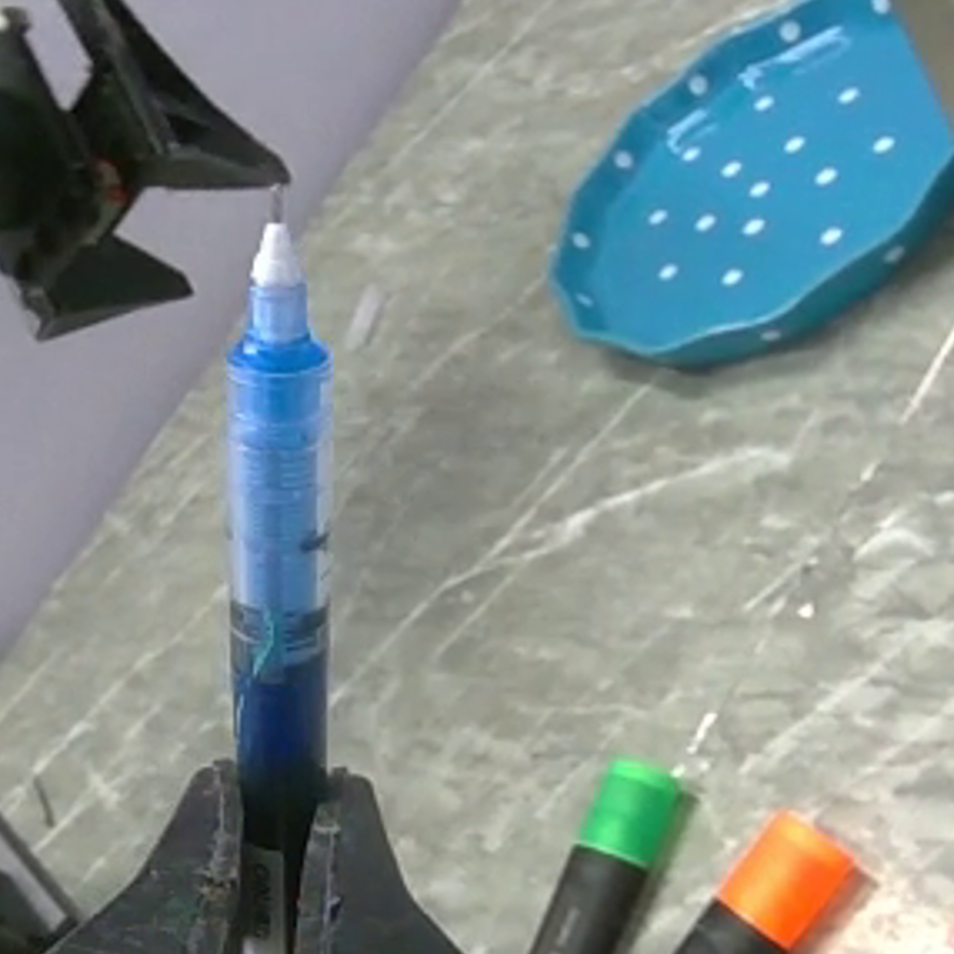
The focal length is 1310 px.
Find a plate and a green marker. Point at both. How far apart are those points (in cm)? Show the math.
Plate: pixel (768, 188), depth ~ 54.5 cm
Green marker: pixel (628, 822), depth ~ 42.0 cm
Difference in the image plane ~ 26.2 cm
Depth difference = 54.5 - 42.0 = 12.5 cm
Straight-line distance = sqrt(difference in the image plane**2 + depth difference**2) = sqrt(26.2**2 + 12.5**2) = 29.0 cm
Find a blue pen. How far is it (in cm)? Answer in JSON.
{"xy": [275, 365], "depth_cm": 11.0}
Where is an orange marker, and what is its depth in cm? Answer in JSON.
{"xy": [792, 878], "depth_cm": 37.1}
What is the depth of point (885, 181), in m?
0.50
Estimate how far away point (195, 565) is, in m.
0.73
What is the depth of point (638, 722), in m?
0.46
